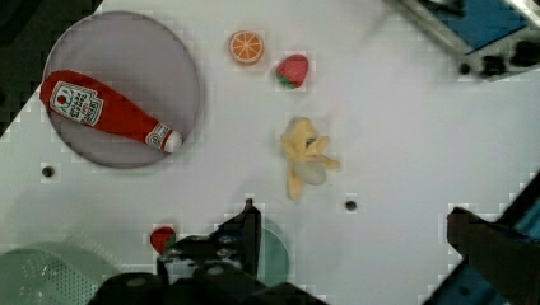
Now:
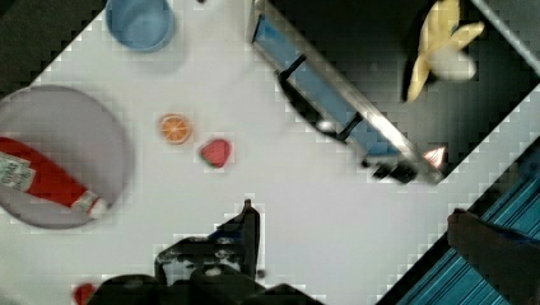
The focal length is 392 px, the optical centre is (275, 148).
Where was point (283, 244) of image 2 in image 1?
out of view
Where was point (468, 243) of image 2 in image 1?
on the gripper
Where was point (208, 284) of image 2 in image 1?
on the gripper
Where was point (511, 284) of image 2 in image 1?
on the gripper
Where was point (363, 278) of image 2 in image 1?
out of view
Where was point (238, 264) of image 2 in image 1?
on the gripper
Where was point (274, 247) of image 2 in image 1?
out of view
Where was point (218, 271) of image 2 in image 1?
on the gripper
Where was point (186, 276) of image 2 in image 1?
on the gripper
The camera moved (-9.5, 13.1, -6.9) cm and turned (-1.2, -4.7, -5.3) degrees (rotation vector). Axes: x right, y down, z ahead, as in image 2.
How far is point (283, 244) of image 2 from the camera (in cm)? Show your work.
Same point in image 1: out of view, so can't triangulate
Depth by eye ≈ 62.0 cm
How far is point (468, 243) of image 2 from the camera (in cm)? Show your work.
Same point in image 1: it moves with the camera, so can't triangulate
Depth by eye ≈ 15.2 cm
